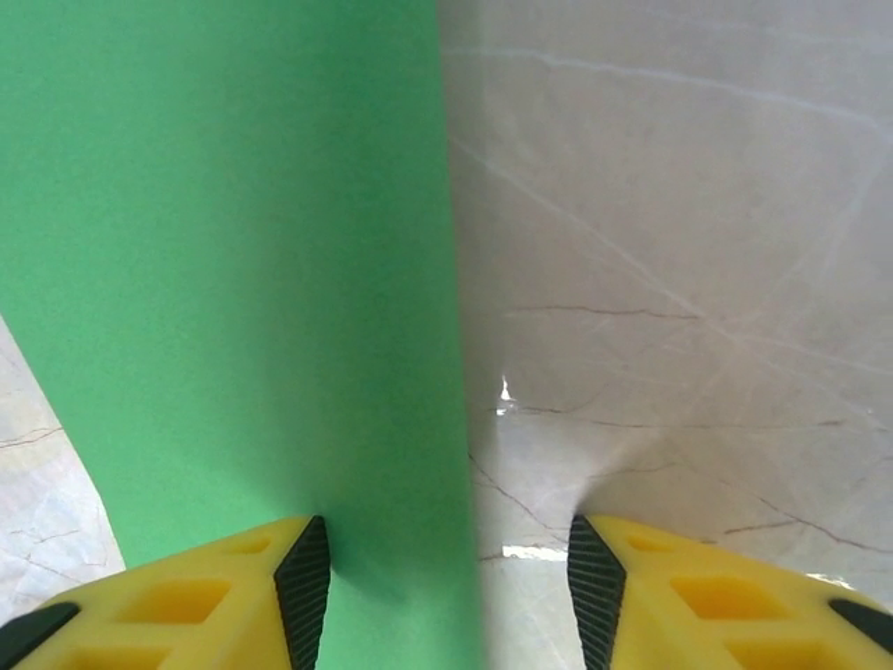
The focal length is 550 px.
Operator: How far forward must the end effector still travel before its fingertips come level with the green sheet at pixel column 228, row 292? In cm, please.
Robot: Around 1.1 centimeters.
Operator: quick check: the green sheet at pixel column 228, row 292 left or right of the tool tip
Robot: Left.
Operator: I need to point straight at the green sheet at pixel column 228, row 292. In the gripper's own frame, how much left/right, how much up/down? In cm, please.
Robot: Left: 3.4 centimeters; up: 4.1 centimeters.
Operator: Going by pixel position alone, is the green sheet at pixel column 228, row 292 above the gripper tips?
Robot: Yes.
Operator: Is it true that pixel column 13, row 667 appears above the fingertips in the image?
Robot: No.
